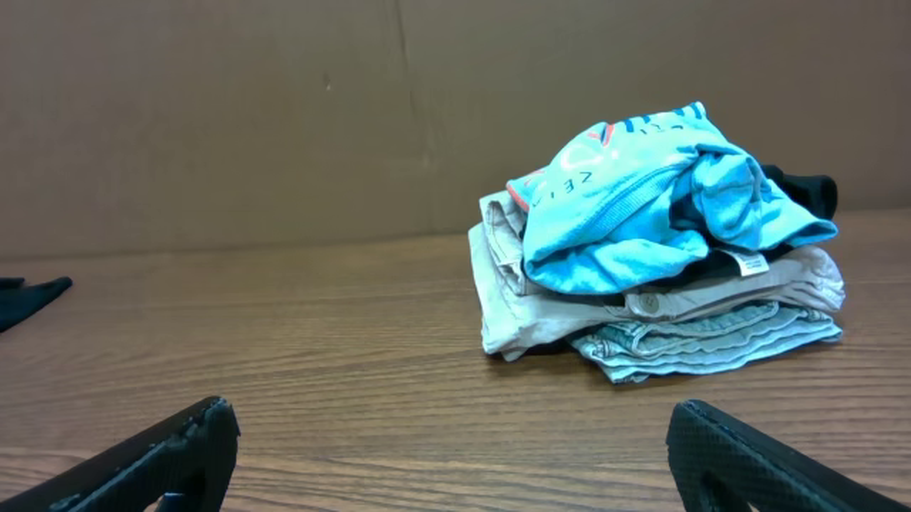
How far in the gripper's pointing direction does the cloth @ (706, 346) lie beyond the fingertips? Approximately 8.4 in.
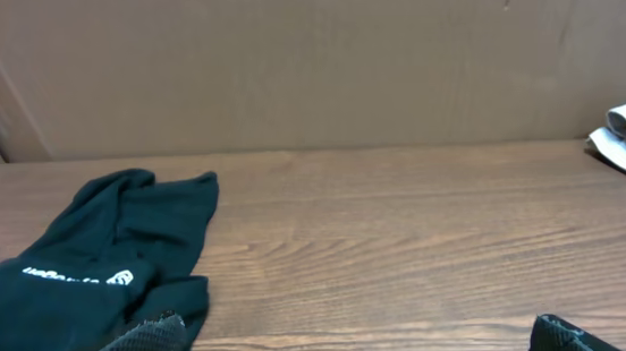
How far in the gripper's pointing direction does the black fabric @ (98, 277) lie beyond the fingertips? Approximately 6.4 in.
